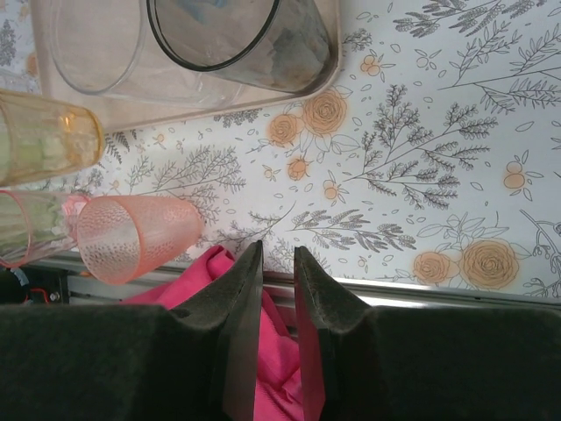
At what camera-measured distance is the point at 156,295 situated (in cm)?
35.2

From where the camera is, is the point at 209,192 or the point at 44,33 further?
the point at 44,33

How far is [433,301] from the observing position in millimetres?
284

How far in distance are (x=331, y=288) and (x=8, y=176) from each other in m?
0.289

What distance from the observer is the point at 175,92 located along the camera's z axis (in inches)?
9.98

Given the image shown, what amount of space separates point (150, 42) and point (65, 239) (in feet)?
0.901

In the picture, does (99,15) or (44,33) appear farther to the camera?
(44,33)

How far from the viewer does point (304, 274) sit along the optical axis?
4.23 inches

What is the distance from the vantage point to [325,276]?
10.6 centimetres

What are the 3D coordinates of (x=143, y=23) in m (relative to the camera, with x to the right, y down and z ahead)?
(-0.078, -0.104, 0.191)

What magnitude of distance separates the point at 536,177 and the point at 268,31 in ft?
0.705

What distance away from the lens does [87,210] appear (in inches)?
11.56

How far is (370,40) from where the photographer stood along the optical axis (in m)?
0.279

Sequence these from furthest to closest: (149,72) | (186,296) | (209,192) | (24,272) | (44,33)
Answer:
(24,272), (44,33), (209,192), (186,296), (149,72)

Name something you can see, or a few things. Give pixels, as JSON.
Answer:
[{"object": "tall clear glass", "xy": [96, 48]}, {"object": "pink cloth", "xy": [263, 351]}]

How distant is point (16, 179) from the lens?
276mm

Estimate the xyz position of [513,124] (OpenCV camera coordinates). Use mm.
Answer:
(167, -61, 247)

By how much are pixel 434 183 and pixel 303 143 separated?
0.380 feet
